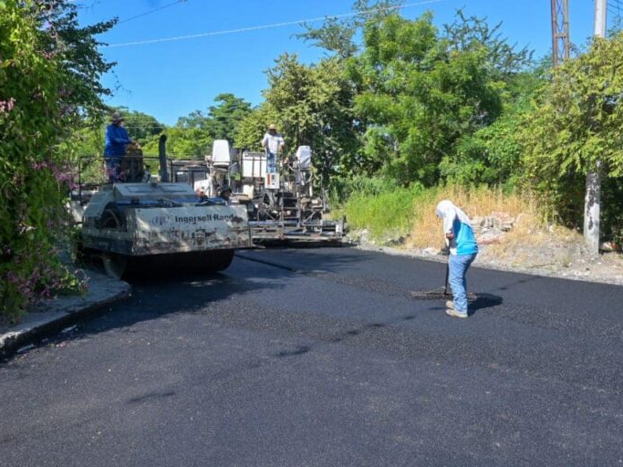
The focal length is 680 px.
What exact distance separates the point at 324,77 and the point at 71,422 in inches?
846

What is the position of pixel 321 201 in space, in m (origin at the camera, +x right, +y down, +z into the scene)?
(0.24, -0.78, 16.31)

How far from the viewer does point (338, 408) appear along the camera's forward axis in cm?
446

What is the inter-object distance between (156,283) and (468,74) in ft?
37.2

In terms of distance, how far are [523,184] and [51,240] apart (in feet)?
34.6

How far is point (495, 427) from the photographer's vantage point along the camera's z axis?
4.12m

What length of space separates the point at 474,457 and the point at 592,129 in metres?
9.17

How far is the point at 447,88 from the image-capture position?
18.4 m

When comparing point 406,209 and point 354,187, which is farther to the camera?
point 354,187

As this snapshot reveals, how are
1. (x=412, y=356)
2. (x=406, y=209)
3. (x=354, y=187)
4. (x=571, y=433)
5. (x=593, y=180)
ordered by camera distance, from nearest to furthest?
(x=571, y=433) → (x=412, y=356) → (x=593, y=180) → (x=406, y=209) → (x=354, y=187)

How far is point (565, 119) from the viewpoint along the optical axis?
38.7ft

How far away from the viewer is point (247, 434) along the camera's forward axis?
13.1 ft

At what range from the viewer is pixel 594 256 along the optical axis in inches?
470

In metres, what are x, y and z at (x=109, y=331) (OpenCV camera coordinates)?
(-2.01, 0.98, 6.76)

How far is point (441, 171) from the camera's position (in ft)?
60.0

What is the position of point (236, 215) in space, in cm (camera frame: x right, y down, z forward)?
(-109, -26, 990)

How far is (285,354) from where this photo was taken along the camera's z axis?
5.82m

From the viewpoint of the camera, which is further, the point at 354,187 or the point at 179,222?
the point at 354,187

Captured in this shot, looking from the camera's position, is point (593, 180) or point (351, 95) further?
point (351, 95)

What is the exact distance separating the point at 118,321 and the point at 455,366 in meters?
3.69

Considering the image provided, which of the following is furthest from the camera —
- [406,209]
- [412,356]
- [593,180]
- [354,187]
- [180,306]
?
[354,187]

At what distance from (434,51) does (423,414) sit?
16.1 meters

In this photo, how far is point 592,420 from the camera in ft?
13.9
